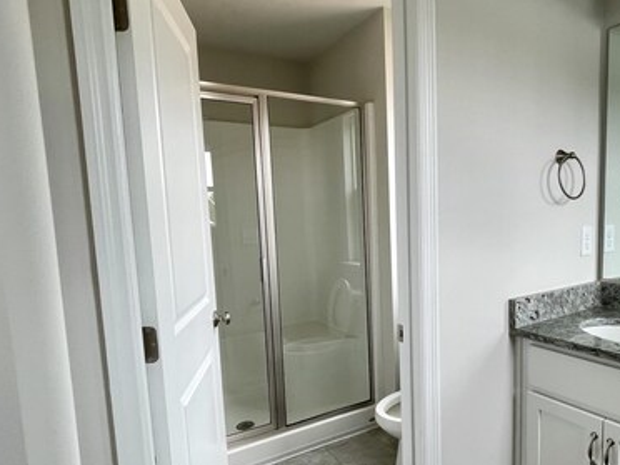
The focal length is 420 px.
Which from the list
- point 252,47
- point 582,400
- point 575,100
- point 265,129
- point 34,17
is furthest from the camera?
point 252,47

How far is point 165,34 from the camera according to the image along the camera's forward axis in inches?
51.1

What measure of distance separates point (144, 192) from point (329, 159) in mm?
2018

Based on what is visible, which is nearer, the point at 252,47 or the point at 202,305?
the point at 202,305

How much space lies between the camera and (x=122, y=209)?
0.98 m

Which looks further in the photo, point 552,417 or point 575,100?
point 575,100

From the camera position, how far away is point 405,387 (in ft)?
4.31

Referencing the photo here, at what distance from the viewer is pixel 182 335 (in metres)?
1.23

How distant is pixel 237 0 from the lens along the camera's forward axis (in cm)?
243

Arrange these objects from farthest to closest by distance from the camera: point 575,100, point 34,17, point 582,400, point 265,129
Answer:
point 265,129 → point 575,100 → point 582,400 → point 34,17

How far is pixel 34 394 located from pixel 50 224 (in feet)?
1.00

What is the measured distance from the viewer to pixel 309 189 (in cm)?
298

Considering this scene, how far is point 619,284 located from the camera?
157 centimetres

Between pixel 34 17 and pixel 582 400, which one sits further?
pixel 582 400

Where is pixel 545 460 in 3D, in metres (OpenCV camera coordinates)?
(0.84, 0.81, 1.30)

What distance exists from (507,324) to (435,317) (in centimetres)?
36

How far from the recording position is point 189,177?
4.68ft

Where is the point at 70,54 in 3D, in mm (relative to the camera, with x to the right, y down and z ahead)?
(-459, -348, 955)

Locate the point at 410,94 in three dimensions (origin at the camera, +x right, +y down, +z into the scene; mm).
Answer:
(314, -409, 1249)

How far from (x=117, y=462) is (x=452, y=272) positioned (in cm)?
103

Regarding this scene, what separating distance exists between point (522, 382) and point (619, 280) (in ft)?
2.20

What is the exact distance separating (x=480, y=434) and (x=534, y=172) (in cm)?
98

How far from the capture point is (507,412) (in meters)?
1.42
